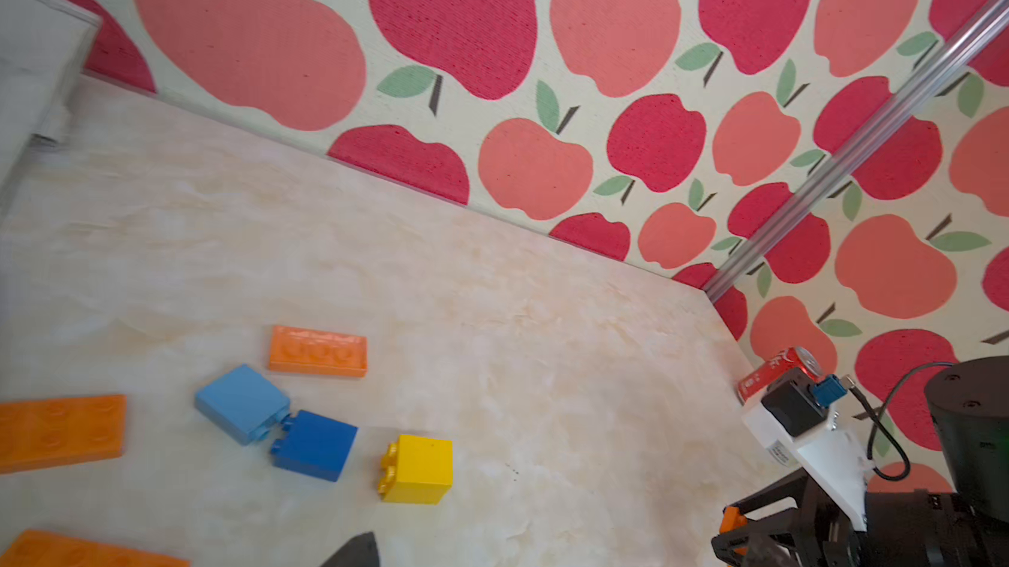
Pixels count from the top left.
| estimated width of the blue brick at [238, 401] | 43mm |
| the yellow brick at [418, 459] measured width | 47mm |
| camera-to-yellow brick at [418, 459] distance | 276mm |
